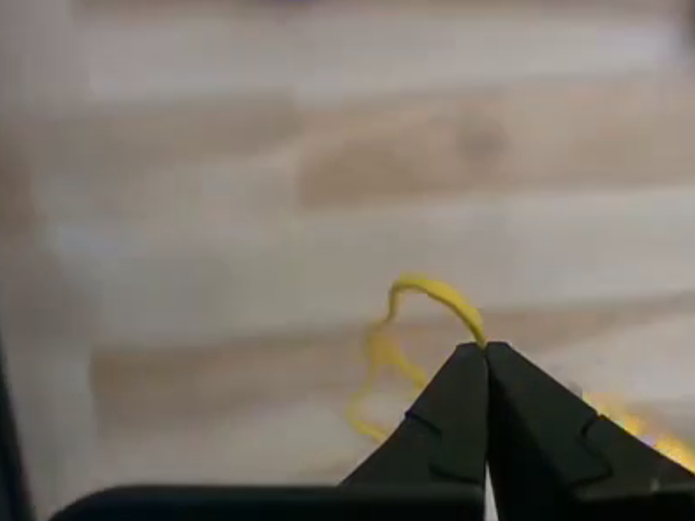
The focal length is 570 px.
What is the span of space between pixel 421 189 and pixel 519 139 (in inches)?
1.60

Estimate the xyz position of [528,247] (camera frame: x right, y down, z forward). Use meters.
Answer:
(0.069, -0.005, 0.210)

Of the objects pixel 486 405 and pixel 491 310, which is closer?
pixel 486 405

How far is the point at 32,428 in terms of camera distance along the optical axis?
22.8 centimetres

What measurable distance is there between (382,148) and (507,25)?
0.062 metres

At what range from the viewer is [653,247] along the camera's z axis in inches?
8.21

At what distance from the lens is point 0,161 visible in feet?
0.690

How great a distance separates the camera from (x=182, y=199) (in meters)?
0.211

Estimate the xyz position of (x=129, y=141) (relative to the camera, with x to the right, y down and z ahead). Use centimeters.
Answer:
(-7.3, -4.1, 20.8)

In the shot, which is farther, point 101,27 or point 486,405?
point 101,27

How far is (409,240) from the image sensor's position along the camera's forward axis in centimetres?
21.1

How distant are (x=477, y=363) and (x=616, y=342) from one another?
15.3 cm

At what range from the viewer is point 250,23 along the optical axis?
0.200 m

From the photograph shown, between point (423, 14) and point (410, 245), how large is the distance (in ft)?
0.267

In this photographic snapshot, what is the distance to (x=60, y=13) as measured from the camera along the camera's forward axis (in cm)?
20.1

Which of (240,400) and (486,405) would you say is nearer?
(486,405)

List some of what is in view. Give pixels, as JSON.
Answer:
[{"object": "yellow rubber band", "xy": [454, 301]}]

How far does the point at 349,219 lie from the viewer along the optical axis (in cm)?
21.0
